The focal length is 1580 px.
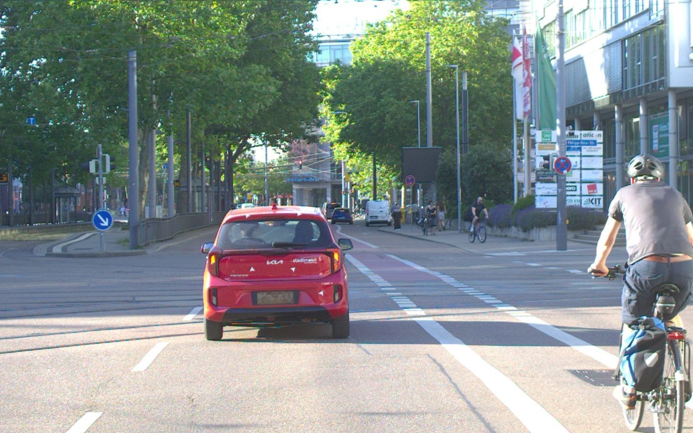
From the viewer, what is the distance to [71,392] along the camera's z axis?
12.2m

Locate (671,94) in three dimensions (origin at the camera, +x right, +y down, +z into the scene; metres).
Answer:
(16.46, -6.12, 80.04)

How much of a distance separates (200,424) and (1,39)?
6799 cm

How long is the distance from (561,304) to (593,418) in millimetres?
11176

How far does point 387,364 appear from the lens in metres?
13.9

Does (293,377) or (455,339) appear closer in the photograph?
(293,377)

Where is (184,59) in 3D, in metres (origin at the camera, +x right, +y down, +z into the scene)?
(-5.86, -5.64, 57.22)

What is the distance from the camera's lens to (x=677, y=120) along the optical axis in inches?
2977

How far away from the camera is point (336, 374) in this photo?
13.2 meters

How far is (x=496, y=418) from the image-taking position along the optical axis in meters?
10.7

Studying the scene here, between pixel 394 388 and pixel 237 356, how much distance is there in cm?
313

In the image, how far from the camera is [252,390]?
12.0 metres

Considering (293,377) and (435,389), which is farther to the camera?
(293,377)

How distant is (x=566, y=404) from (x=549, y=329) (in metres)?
6.48

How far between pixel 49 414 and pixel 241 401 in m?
1.42

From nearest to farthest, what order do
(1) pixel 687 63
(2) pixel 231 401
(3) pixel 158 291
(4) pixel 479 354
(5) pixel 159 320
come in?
(2) pixel 231 401
(4) pixel 479 354
(5) pixel 159 320
(3) pixel 158 291
(1) pixel 687 63

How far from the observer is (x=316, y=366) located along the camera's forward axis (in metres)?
13.8

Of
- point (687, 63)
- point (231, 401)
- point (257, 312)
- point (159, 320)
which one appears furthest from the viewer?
point (687, 63)

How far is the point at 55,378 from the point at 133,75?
144 ft

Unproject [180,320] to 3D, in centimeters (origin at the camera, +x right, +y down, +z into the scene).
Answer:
(-208, 130, 1981)

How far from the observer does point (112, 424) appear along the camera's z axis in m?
10.4

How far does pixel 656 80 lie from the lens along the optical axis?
76.1 meters

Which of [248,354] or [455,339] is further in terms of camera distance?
[455,339]
